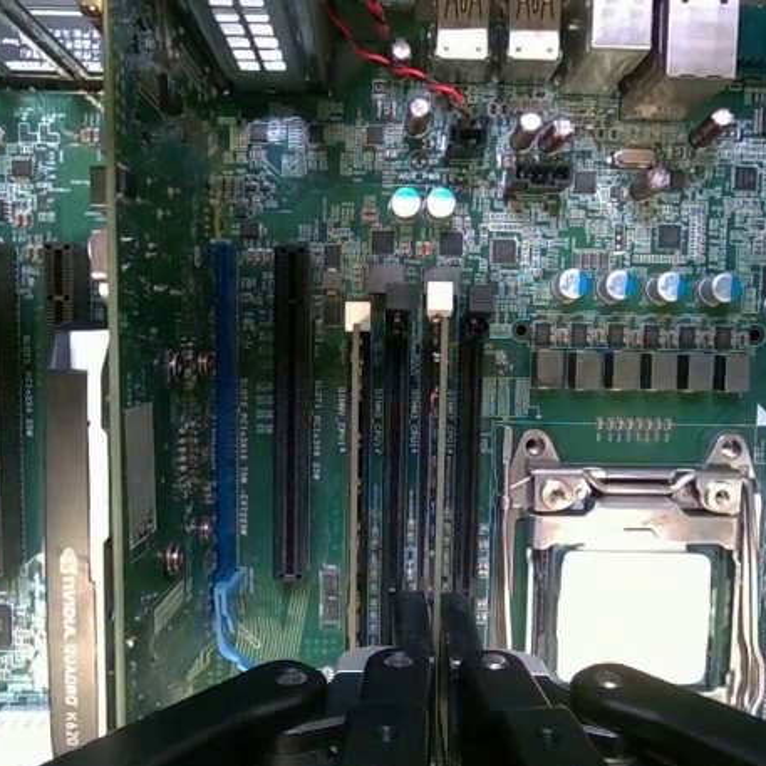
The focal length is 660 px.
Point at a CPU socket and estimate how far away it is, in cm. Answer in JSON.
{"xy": [632, 579], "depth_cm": 18.2}
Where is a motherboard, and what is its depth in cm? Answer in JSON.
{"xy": [632, 200], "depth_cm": 18.1}
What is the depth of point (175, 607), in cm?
14.3
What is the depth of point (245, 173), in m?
0.180
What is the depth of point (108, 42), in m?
0.107
